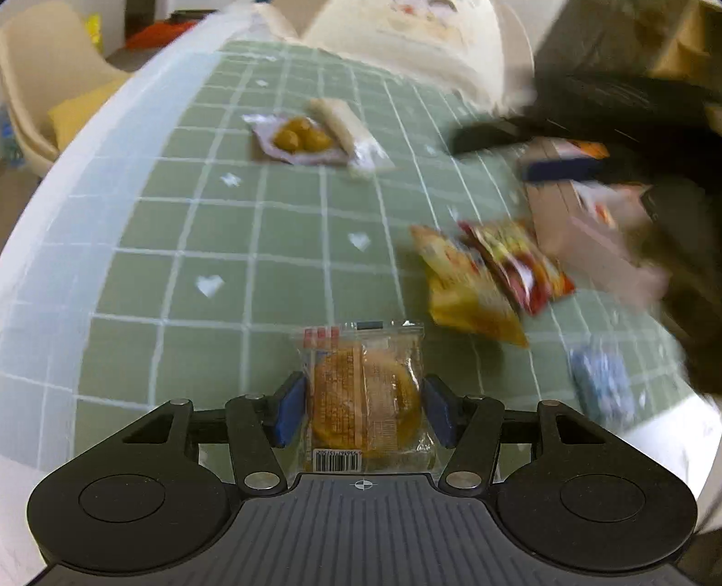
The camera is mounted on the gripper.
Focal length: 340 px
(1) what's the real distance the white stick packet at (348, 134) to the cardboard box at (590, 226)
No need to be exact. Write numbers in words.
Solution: two hundred forty-two millimetres
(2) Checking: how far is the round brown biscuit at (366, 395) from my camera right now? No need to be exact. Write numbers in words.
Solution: one hundred twenty-two millimetres
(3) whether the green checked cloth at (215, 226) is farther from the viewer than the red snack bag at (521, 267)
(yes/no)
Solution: no
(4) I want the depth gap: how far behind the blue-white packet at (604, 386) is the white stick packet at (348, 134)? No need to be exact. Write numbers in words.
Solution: sixty-one millimetres
